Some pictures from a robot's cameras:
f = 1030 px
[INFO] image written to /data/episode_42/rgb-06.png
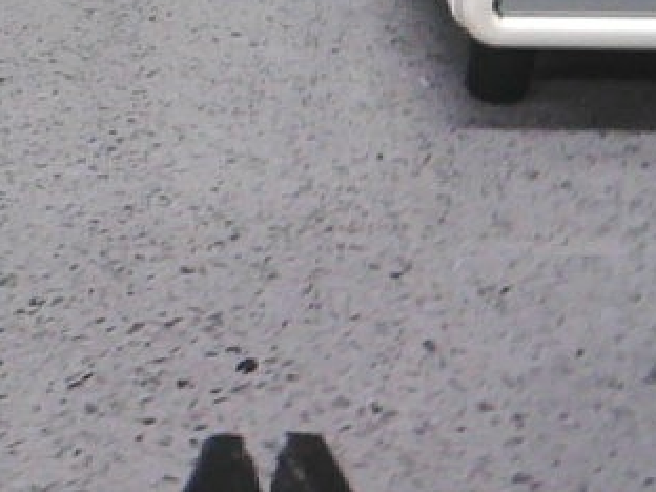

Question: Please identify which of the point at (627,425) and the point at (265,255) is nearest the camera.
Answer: The point at (627,425).

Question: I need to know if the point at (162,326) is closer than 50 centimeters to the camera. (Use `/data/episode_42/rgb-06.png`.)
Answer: Yep.

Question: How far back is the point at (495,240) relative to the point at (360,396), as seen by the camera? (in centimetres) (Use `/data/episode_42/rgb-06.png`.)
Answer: ~4.1 centimeters.

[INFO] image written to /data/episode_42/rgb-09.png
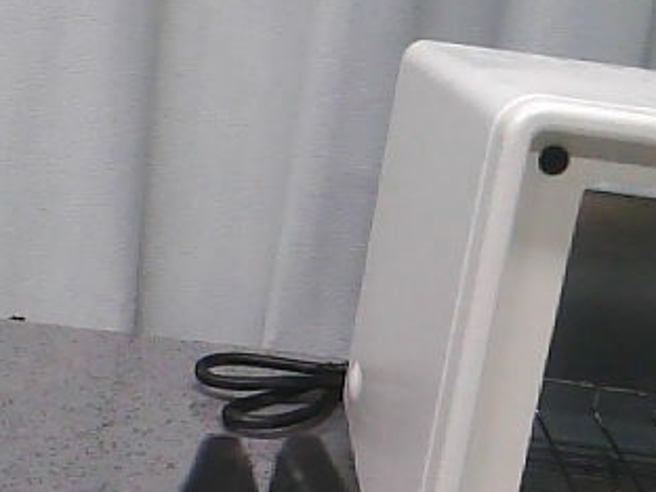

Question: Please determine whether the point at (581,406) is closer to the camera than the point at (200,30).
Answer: Yep.

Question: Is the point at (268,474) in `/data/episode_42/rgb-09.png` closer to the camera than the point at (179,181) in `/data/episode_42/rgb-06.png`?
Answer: Yep.

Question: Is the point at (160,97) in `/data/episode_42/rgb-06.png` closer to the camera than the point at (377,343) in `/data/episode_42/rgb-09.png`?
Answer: Yep.

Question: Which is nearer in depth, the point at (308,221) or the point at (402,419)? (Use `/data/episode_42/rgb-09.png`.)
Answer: The point at (402,419).

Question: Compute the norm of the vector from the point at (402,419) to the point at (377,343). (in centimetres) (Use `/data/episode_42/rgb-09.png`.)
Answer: ~8.9 centimeters.

